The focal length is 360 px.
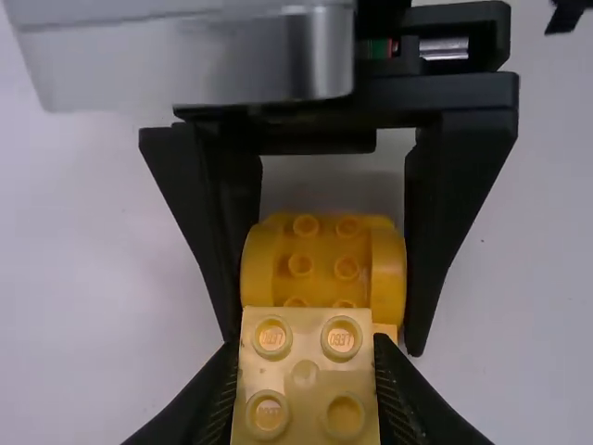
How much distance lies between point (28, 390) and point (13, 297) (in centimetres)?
4.3

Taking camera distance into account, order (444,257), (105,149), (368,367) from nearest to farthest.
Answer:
(368,367) → (444,257) → (105,149)

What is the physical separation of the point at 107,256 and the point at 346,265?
11.3 centimetres

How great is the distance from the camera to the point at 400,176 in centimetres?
17.3

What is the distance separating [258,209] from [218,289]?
0.042m

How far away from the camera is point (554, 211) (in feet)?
0.519

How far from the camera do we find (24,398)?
137 mm

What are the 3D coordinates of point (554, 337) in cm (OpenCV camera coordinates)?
(9.3, 4.2, 13.3)

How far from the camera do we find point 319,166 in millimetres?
180

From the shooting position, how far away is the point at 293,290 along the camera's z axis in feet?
0.388

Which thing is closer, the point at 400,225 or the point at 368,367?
the point at 368,367

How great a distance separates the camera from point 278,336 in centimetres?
8.8

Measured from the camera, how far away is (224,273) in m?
0.119

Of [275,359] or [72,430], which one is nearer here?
[275,359]

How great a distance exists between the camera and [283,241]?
125mm

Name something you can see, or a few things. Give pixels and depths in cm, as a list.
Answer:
- pale yellow block (301, 400): 8.1 cm

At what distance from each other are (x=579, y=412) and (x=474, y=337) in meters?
0.038

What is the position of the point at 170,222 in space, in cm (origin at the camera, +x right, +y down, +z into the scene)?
(-6.3, -0.2, 17.0)
